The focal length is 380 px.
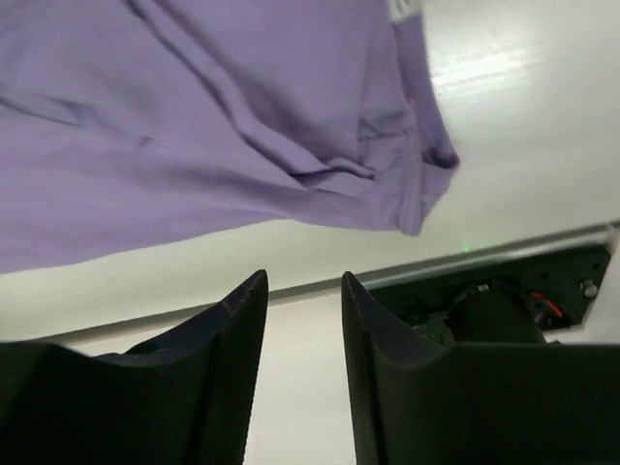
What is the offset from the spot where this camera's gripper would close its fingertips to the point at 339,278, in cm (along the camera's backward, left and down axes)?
(-16.6, -2.3, 2.1)

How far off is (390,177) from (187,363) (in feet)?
0.686

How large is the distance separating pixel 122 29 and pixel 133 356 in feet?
0.605

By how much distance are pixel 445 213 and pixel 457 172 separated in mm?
34

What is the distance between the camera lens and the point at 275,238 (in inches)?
11.19

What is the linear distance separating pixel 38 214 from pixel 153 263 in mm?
83

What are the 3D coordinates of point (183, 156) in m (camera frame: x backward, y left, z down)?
(-0.235, 0.084, -0.045)

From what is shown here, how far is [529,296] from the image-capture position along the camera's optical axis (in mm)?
319

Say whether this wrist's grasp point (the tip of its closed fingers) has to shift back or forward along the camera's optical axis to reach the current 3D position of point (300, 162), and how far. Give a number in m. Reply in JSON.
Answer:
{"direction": "forward", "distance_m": 0.089}

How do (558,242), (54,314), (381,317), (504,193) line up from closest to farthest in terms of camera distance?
(381,317)
(504,193)
(558,242)
(54,314)

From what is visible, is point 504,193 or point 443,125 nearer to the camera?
point 443,125

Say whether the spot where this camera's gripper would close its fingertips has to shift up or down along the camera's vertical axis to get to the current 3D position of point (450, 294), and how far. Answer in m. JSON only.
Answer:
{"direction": "down", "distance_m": 0.035}

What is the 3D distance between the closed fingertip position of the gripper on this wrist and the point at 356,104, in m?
0.118

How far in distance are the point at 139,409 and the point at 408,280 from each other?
28.7 centimetres

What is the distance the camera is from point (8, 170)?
9.37 inches

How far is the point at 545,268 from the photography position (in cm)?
30.3

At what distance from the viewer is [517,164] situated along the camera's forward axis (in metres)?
0.249

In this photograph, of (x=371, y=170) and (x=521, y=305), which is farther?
(x=521, y=305)

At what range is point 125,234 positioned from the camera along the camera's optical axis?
0.902 ft

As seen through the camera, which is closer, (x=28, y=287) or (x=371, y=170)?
(x=371, y=170)

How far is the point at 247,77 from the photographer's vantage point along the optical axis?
20.6 centimetres

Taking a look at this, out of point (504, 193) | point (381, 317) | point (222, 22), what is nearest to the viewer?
point (381, 317)

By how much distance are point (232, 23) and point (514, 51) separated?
0.150m

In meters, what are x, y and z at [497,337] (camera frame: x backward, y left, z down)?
(-0.275, -0.130, 0.079)

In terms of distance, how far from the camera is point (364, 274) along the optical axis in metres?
0.313

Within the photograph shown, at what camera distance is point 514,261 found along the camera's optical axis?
305 mm

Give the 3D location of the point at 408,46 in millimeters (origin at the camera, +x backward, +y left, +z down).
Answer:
(-199, -47, -97)
